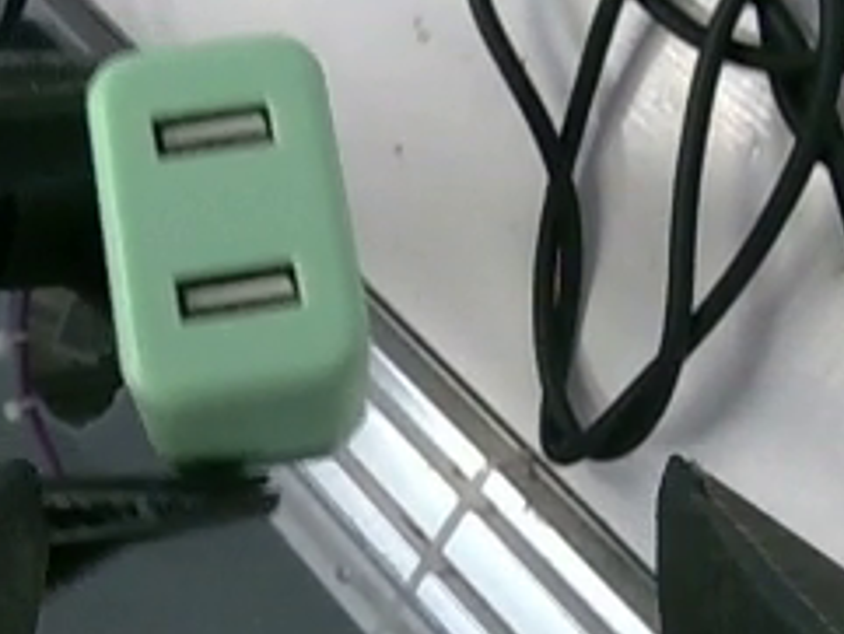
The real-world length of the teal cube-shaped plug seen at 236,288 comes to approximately 4.5 centimeters.
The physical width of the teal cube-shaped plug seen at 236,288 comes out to 2.5 centimeters.
